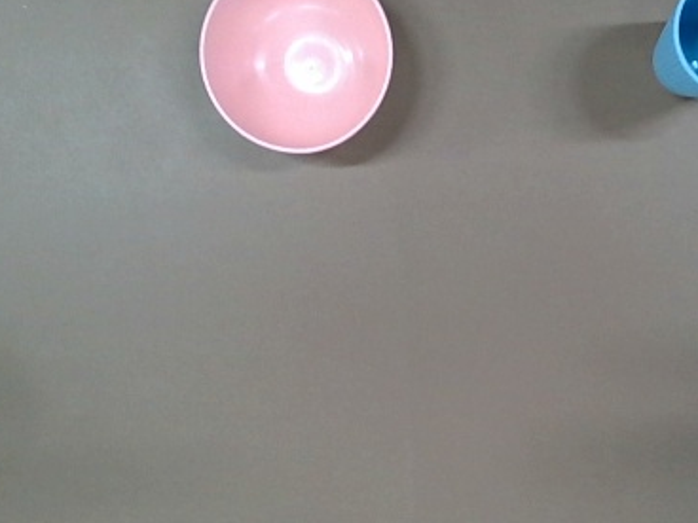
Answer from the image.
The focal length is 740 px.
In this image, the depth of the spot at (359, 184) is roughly 22.6 inches.
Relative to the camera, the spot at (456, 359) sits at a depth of 22.6 inches.
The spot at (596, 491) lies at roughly 22.2 inches from the camera.
